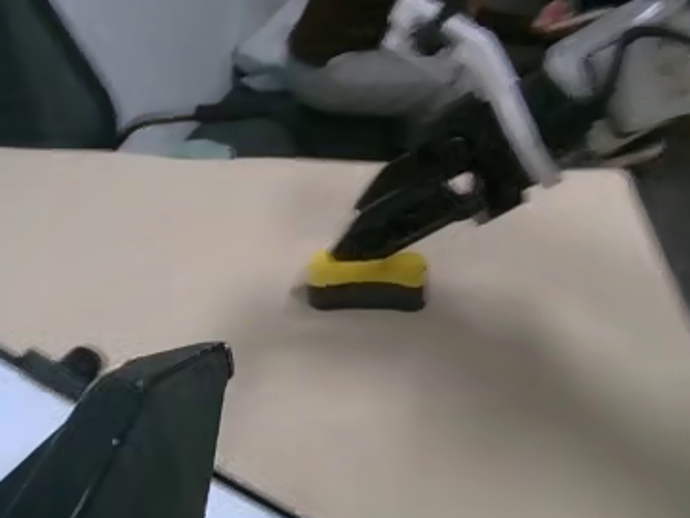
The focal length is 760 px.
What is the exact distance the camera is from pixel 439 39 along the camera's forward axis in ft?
1.135

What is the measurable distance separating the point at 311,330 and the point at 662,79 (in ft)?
0.701

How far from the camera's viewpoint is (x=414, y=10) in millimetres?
353

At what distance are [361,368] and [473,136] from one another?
12.7cm

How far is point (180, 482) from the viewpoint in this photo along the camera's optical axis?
0.084 m

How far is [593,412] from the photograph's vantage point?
0.342 metres

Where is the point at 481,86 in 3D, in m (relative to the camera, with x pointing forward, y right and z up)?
(0.350, 0.064, 0.080)

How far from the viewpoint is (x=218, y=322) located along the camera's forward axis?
1.358 feet

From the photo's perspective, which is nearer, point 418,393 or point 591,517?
point 591,517

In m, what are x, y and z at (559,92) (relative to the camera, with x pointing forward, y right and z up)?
(0.345, 0.100, 0.077)

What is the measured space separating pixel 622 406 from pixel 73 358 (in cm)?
24.1

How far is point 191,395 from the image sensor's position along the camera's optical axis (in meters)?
0.089

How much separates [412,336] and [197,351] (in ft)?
1.009

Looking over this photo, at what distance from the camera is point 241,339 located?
40.1 cm

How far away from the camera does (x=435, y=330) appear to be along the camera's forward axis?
1.318ft

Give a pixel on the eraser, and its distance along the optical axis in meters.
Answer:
(365, 278), 0.417 meters
